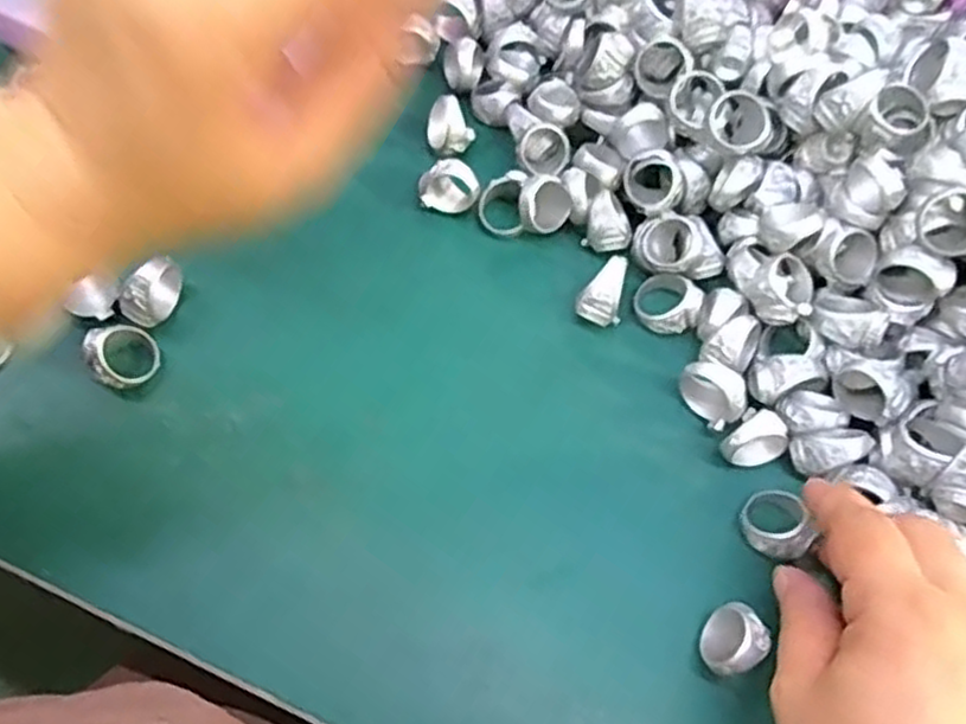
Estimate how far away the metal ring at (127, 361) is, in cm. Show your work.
Edge pixels: (82, 357), (162, 357)
True size ≈ 3.2 cm
Apparent size = 162 - 82 = 80 px
Focal length ≈ 800 px
Depth = focal length * true size / apparent size = 800 * 3.2 / 80 = 32.0 cm
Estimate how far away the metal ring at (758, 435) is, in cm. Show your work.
Edge pixels: (730, 464), (781, 418)
True size ≈ 2.7 cm
Apparent size = sqrt((781 - 730)^2 + (464 - 418)^2) = 69 px
Depth = focal length * true size / apparent size = 800 * 2.7 / 69 = 31.3 cm
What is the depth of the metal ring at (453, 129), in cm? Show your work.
Edge pixels: (449, 94), (449, 157)
True size ≈ 2.9 cm
Apparent size = 157 - 94 = 63 px
Depth = focal length * true size / apparent size = 800 * 2.9 / 63 = 36.8 cm
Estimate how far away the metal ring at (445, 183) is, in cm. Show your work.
Edge pixels: (417, 186), (480, 186)
True size ≈ 2.8 cm
Apparent size = 480 - 417 = 63 px
Depth = focal length * true size / apparent size = 800 * 2.8 / 63 = 35.6 cm
